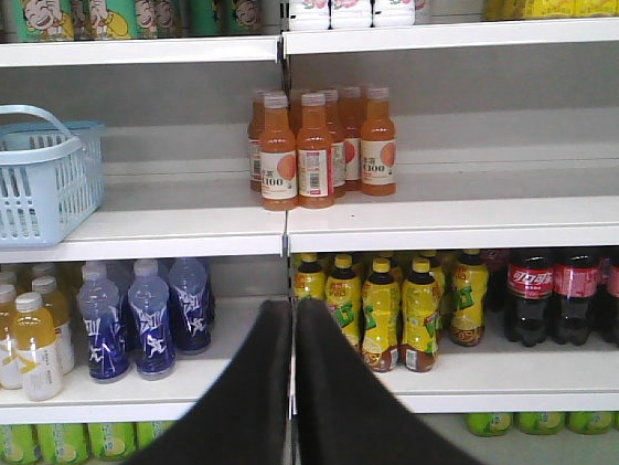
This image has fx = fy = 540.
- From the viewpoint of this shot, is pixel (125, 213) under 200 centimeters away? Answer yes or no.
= Yes
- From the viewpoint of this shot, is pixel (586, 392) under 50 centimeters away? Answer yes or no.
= No
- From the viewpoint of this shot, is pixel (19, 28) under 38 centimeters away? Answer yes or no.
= No
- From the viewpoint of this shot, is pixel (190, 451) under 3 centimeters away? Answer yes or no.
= No
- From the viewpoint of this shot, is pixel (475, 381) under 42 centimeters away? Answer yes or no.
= No
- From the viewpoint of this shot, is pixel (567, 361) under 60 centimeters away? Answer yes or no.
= No
